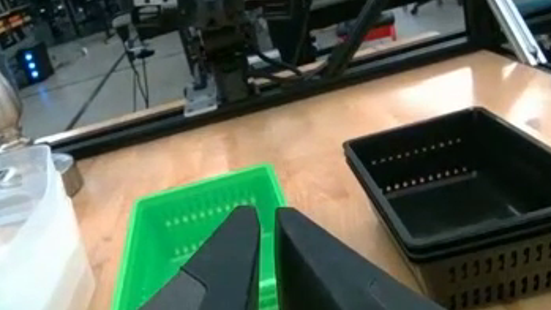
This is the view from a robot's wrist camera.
For this image, determine the depth of the spot at pixel (452, 52). Answer in cm. Just the number.
=> 76.7
The spot at pixel (404, 247) is how far from the camera? Answer in cm. Just the number.
=> 30.2
Which is nearer to us in this shot, the spot at pixel (92, 11) or the spot at pixel (384, 103)?
=> spot at pixel (384, 103)
Does the camera see the spot at pixel (491, 225) from a shorter distance than the spot at pixel (305, 160)? Answer yes or no.
=> Yes.
Can you tell how far the spot at pixel (240, 296) is from the camera? Answer in cm. Just the number.
=> 6.7
How far is the spot at pixel (92, 11) away from the spot at pixel (452, 52)? Answer in cm. Just the number.
=> 459.9
